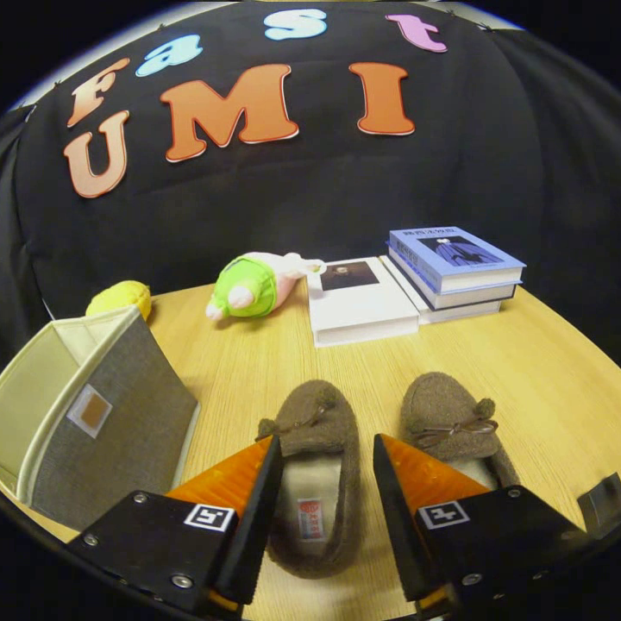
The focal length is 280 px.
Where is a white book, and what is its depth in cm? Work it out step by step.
Position in the image: (360, 307)
Opposite edges: (309, 306), (405, 294)
Apparent size = √((405 − 309)² + (306 − 294)²) = 97 px
Actual size ≈ 15.4 cm
Depth = focal length × actual size / apparent size = 280 × 15.4 / 97 = 44.5 cm
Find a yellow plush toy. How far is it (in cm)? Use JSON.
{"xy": [130, 291], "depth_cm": 49.0}
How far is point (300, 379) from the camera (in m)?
0.348
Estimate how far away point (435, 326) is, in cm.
41.6
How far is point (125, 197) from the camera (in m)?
0.571
